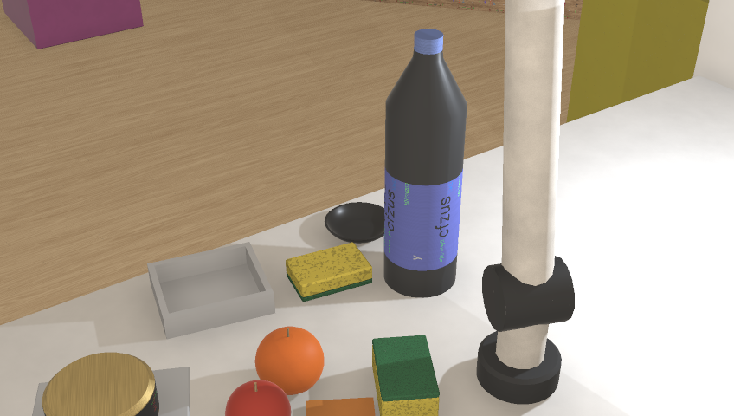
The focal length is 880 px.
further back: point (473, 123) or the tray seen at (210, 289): Point (473, 123)
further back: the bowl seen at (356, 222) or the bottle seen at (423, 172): The bowl
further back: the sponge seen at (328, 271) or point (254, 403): The sponge seen at (328, 271)
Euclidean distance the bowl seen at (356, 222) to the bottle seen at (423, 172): 0.24 m
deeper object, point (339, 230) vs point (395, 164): Point (339, 230)
